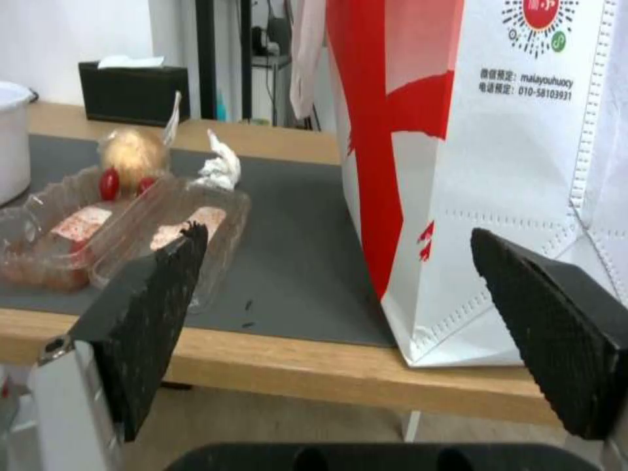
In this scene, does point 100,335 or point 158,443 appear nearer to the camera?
point 100,335

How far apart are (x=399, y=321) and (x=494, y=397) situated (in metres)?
0.082

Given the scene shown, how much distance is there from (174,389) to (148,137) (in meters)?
0.942

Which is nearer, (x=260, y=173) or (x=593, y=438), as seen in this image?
(x=593, y=438)

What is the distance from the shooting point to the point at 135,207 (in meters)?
0.372

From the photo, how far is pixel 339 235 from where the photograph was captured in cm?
40.4

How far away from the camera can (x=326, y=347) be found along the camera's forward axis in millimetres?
260

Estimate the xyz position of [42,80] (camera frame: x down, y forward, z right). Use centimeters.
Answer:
(-30.7, 84.5, -73.2)

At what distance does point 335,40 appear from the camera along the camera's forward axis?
0.271m

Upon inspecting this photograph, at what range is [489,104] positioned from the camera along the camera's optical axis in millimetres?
202

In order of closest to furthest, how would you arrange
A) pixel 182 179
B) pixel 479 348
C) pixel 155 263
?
pixel 155 263 < pixel 479 348 < pixel 182 179

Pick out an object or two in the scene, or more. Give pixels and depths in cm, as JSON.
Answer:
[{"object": "bag", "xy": [471, 164], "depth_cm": 21.1}]

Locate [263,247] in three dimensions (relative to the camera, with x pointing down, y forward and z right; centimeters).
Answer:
(1.2, 36.7, -6.0)

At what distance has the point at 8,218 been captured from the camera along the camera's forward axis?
0.305m

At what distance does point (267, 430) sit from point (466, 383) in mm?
1010

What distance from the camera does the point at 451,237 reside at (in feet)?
0.733

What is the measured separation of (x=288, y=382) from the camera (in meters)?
0.245

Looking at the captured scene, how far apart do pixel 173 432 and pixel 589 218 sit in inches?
47.17
